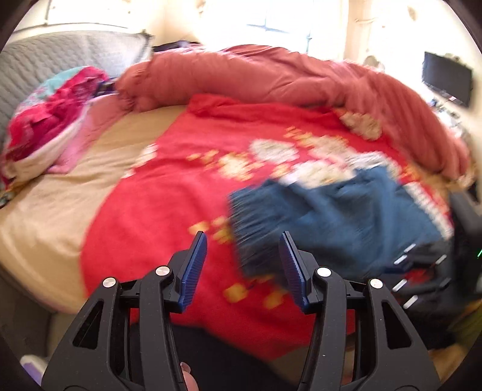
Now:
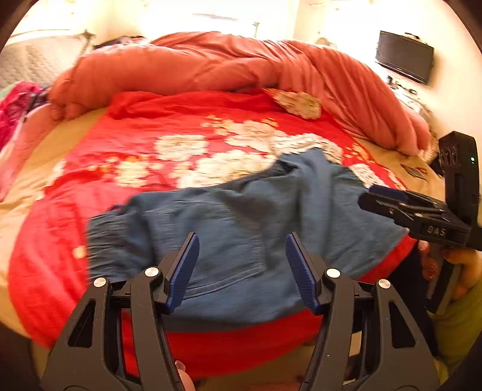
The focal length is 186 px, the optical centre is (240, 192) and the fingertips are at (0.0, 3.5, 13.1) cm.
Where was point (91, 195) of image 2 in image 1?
[198, 181]
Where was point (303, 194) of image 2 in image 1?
[377, 202]
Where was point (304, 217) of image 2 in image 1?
[378, 221]
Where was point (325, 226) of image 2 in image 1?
[391, 231]
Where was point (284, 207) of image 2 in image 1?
[366, 211]
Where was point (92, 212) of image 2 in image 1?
[205, 195]
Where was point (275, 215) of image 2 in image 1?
[359, 216]
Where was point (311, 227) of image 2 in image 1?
[382, 231]
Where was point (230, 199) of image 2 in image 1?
[331, 198]
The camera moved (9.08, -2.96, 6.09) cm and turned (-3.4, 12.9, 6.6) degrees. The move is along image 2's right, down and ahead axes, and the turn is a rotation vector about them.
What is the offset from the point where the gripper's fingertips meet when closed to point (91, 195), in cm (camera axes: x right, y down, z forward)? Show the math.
Match in image 1: (198, 181)
Lens distortion: too large to triangulate
Estimated depth ≈ 21.6 cm
Right of the camera ≈ -22.7 cm
Down from the camera ≈ 0.5 cm
Offset = (right, down, depth) - fingertips = (-22.7, 0.5, 21.6) - (0.0, 3.5, 13.1) = (-22.7, -3.0, 8.5) cm
Would the fingertips close on that exact spot? no
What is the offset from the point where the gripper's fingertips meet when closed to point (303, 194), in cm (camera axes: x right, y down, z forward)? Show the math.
Match in image 1: (377, 202)
Lens distortion: too large to triangulate
Estimated depth ≈ 25.0 cm
Right of the camera ≈ 8.7 cm
Down from the camera ≈ 0.3 cm
Offset = (right, down, depth) - fingertips = (8.7, 0.3, 25.0) - (0.0, 3.5, 13.1) = (8.7, -3.2, 11.9) cm
Would the fingertips close on that exact spot? no
